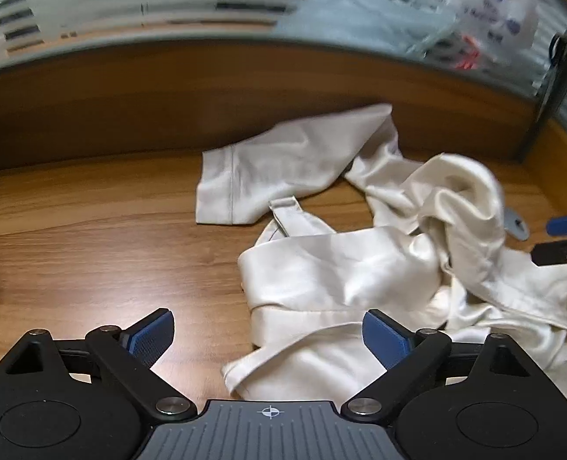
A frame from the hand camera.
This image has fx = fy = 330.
- What's the range from the camera to the point at x=354, y=188? Tell me briefly.
- 359 mm from the camera.
- Compute the depth difference, the point at x=311, y=103 minus the point at x=417, y=293. Answer in a sentence.
- I'd say 90 mm.
- What's the range from the camera to the point at x=139, y=85? Tell me briefly.
- Somewhere near 281 mm.
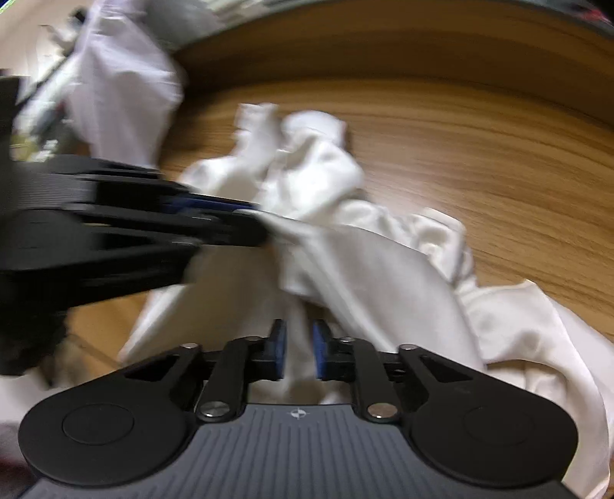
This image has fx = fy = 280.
- What's the range from the camera to the point at x=459, y=102? Tell me briefly.
- 299 mm from the camera.
- Compute the depth difference, the point at x=372, y=109 minus the point at x=458, y=231. Answer in a sentence.
- I'd say 131 mm.
- What's the range from the camera to the point at x=280, y=438? Tell me briefly.
- Somewhere near 48 mm.
